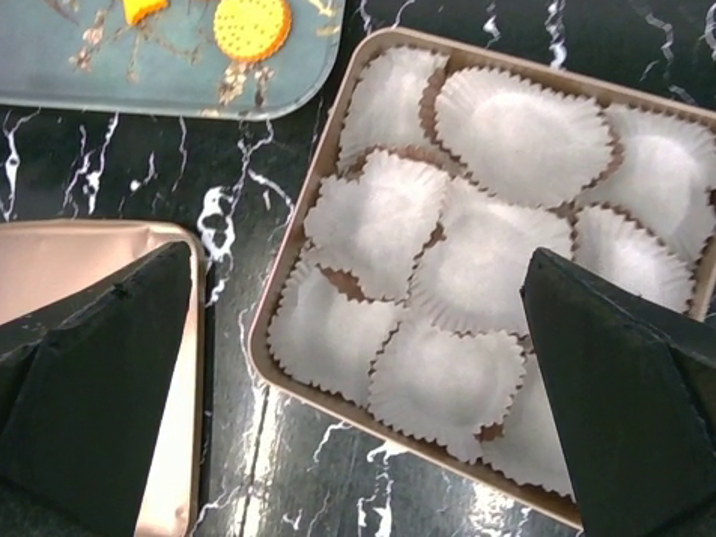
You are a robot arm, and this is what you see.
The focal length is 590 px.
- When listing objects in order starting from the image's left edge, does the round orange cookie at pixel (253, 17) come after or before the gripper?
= before
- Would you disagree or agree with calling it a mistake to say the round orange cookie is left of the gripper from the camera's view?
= disagree
